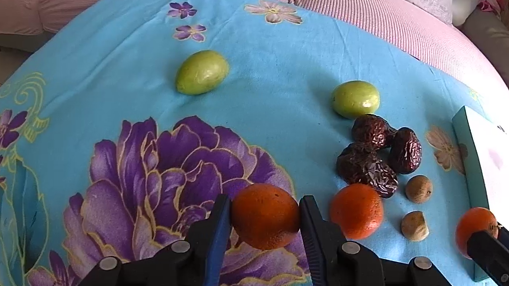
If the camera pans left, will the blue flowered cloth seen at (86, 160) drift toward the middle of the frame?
yes
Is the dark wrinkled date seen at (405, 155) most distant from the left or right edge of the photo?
left
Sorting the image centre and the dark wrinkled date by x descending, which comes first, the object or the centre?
the object
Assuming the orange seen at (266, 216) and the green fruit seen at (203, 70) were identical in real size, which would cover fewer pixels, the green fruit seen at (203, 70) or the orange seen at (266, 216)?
the green fruit
